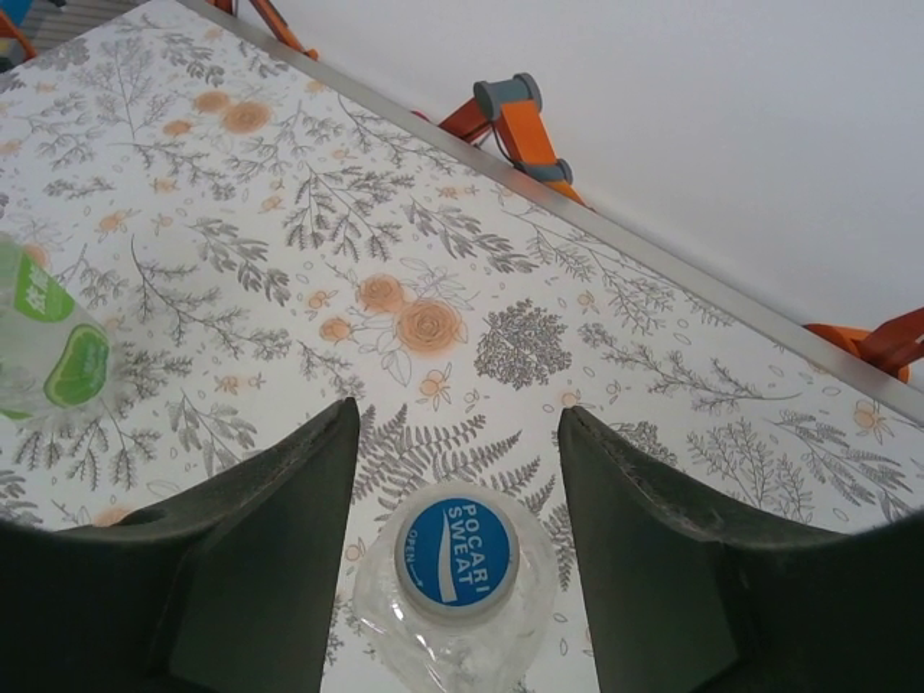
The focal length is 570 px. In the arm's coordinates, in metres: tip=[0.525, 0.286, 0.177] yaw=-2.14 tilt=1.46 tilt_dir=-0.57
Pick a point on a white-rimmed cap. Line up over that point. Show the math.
White-rimmed cap: pixel (454, 558)
Spot straight below the gripper: (466, 561)
Gap right in the image ≈ -0.001 m
Gap up in the image ≈ -0.036 m
Image right, in the arm's axes = (cos(yaw), sin(yaw)) = (cos(-2.14), sin(-2.14)) = (-0.539, -0.842)
Image up, in the arm's axes = (-sin(yaw), cos(yaw)) = (0.842, -0.539)
Move = gap right · image right + gap up · image up = -0.001 · (-0.539, -0.842) + (-0.036) · (0.842, -0.539) = (-0.030, 0.020) m
Target = tip + move = (0.525, 0.286) + (-0.030, 0.020) = (0.495, 0.306) m
Distance to move = √((-0.030)² + 0.020²) = 0.036 m
Lined up to begin with (within 0.02 m)? 0.036 ≥ 0.02, so no
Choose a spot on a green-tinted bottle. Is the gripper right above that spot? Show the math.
Green-tinted bottle: pixel (51, 354)
Spot straight below the gripper: (466, 561)
Gap right in the image ≈ -0.203 m
Gap up in the image ≈ 0.080 m
Image right, in the arm's axes = (cos(yaw), sin(yaw)) = (cos(-2.14), sin(-2.14)) = (-0.539, -0.842)
Image up, in the arm's axes = (-sin(yaw), cos(yaw)) = (0.842, -0.539)
Move = gap right · image right + gap up · image up = -0.203 · (-0.539, -0.842) + 0.080 · (0.842, -0.539) = (0.177, 0.128) m
Target = tip + move = (0.525, 0.286) + (0.177, 0.128) = (0.702, 0.414) m
Distance to move = √(0.177² + 0.128²) = 0.218 m
Lined up (within 0.02 m)? 0.218 ≥ 0.02, so no
